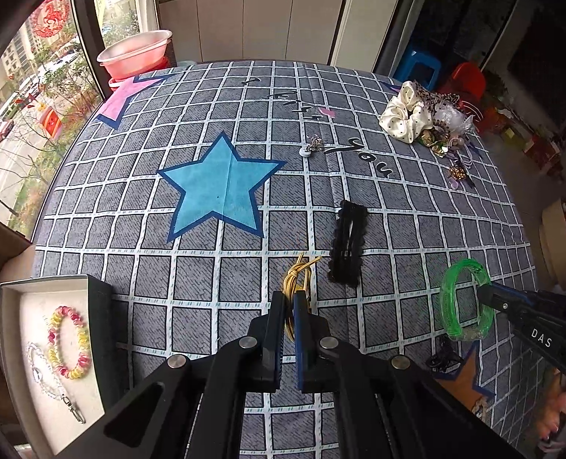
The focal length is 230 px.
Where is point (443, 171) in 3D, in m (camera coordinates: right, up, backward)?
(0.224, 0.084, -0.258)

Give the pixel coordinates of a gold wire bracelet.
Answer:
(296, 278)

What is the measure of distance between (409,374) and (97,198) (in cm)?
30.5

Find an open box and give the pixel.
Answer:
(12, 319)

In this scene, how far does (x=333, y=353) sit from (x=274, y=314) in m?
0.04

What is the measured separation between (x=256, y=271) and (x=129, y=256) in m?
0.12

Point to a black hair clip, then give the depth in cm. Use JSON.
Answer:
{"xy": [347, 241], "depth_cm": 19.6}

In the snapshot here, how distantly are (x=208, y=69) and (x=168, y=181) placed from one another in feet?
0.87

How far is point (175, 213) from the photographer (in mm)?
197

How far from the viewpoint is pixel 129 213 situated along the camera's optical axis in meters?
0.20

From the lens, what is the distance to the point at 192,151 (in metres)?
0.23

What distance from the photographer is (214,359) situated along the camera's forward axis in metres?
0.07

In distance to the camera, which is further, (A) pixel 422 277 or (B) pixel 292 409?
(A) pixel 422 277

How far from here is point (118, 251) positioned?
176mm

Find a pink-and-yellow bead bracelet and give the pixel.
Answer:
[70, 343]

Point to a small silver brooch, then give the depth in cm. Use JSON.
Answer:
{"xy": [313, 147], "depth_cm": 24.3}

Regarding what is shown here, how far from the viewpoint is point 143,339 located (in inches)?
5.86

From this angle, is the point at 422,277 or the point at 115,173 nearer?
the point at 422,277

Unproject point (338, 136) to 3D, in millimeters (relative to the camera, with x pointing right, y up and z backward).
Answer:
(67, 113, -257)

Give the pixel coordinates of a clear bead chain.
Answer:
[49,378]

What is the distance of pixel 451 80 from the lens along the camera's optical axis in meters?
1.02

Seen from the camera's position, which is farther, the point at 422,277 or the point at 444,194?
the point at 444,194

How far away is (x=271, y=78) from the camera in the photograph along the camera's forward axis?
1.022ft
